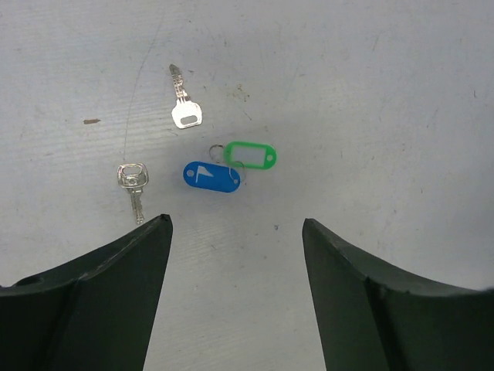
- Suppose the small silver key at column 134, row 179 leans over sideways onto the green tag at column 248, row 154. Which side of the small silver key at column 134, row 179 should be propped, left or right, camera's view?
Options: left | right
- right
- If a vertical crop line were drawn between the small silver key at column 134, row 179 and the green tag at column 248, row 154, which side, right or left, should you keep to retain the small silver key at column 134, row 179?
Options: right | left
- left
